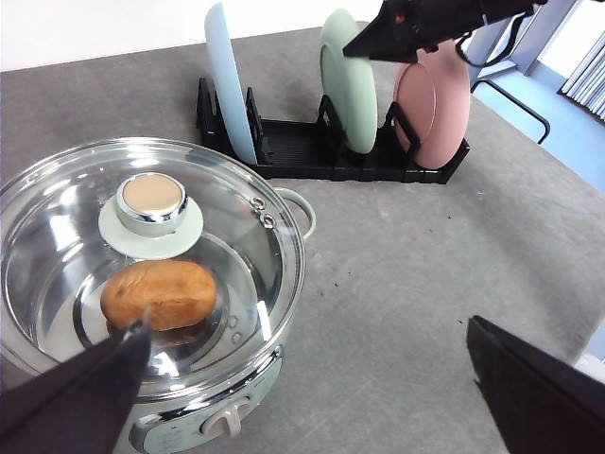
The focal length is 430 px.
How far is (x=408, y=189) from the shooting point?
70.1cm

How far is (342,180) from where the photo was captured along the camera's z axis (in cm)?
67.1

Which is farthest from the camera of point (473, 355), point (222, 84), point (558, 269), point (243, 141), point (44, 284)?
point (558, 269)

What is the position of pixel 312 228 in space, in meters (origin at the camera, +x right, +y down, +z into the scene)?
(-0.002, 0.002, 0.425)

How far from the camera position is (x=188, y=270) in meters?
0.373

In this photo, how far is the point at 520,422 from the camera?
0.287 feet

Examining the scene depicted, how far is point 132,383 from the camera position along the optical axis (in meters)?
0.099

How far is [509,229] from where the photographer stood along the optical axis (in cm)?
70.3

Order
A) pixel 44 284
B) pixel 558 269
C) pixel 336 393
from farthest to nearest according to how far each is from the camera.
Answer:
pixel 558 269, pixel 336 393, pixel 44 284

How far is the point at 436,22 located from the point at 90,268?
43.1cm

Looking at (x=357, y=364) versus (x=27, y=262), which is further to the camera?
(x=357, y=364)

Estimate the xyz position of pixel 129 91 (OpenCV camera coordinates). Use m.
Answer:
(-0.289, -0.210, 0.672)

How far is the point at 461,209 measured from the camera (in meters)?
0.705

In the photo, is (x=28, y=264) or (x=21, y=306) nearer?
(x=21, y=306)

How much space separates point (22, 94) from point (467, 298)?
2.229 feet

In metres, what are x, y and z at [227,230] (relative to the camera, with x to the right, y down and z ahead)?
(-0.093, 0.004, 0.457)

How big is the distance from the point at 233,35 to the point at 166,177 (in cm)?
66.0

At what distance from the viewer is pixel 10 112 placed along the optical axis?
0.578m

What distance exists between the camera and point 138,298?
0.352 metres

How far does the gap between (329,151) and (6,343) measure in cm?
49.9

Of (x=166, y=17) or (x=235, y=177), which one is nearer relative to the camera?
(x=235, y=177)

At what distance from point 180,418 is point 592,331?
1.884 ft

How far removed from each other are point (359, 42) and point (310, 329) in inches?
13.48
